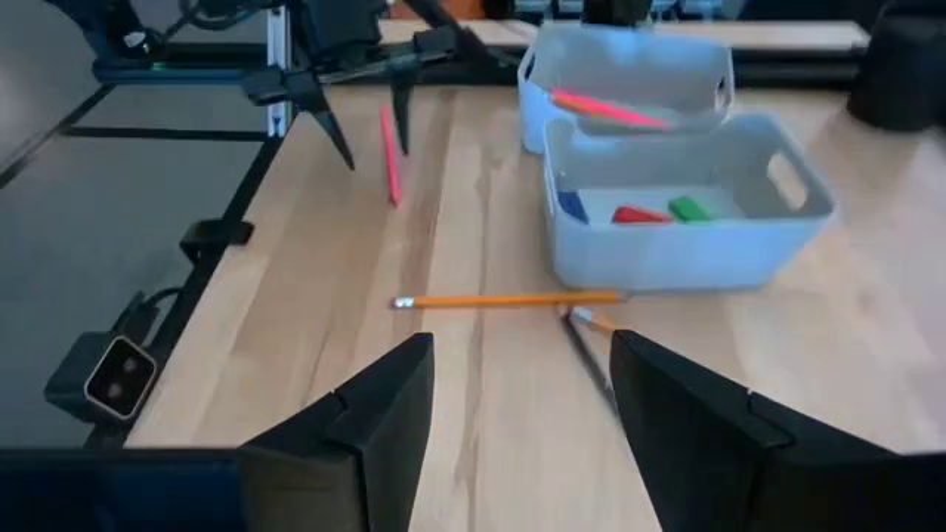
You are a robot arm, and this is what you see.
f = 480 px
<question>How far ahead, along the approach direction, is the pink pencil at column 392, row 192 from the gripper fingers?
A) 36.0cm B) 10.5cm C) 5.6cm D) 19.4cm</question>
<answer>A</answer>
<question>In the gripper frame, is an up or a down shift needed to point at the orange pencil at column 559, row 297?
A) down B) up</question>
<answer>A</answer>
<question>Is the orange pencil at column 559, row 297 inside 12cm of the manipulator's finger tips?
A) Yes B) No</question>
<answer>B</answer>
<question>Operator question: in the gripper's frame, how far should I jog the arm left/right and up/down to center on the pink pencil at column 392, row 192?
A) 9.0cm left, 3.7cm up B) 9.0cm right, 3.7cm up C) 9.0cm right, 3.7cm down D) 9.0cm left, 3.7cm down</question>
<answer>D</answer>
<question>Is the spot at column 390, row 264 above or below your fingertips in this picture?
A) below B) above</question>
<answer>B</answer>
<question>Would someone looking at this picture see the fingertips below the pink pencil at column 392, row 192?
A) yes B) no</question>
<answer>A</answer>
